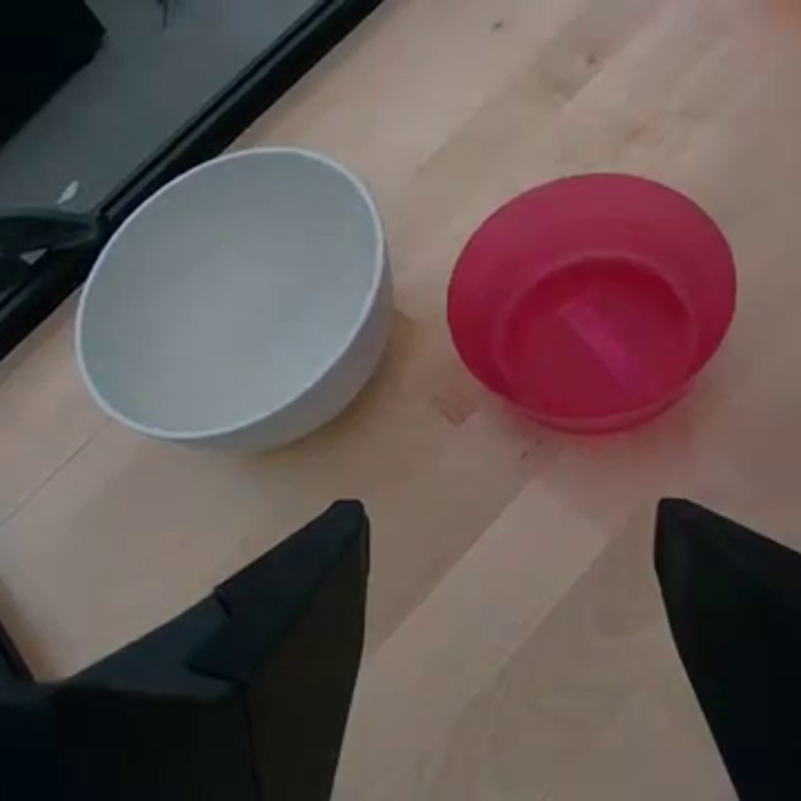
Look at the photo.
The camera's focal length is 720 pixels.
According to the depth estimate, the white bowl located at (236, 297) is 388 millimeters from the camera.
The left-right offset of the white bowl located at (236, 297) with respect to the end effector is 127 millimeters to the left.
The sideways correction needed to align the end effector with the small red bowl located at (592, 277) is 57 millimeters to the right.
